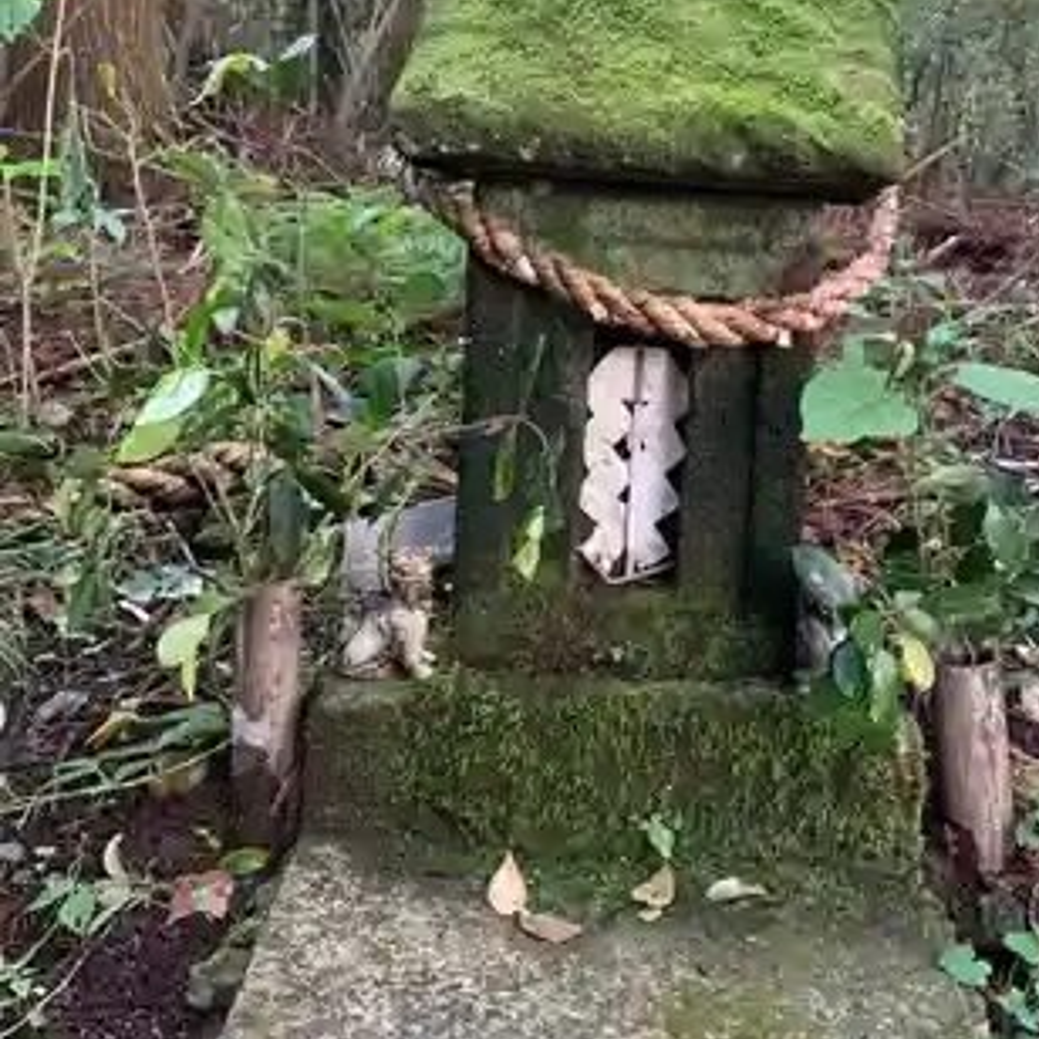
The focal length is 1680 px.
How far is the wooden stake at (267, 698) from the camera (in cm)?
221.1
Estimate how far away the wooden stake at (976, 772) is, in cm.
230.1
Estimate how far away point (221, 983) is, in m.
2.025
